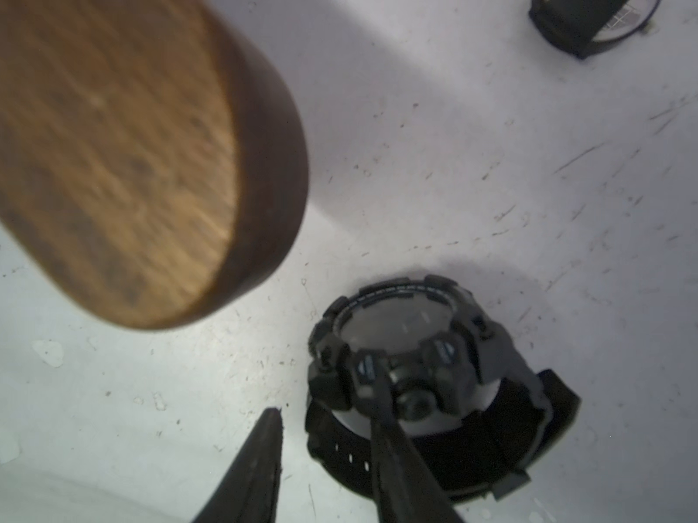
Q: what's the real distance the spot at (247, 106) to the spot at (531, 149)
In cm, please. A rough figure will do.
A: 12 cm
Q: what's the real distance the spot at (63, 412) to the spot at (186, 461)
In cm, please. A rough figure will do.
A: 6 cm
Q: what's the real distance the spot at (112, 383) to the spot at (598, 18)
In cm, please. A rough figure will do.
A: 23 cm
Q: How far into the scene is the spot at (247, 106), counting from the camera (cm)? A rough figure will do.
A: 4 cm
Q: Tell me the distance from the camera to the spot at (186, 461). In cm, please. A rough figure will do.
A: 12 cm
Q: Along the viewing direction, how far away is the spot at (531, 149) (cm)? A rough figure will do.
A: 12 cm
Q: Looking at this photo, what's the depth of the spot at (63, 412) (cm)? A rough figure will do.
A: 12 cm
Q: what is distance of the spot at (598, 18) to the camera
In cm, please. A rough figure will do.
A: 11 cm
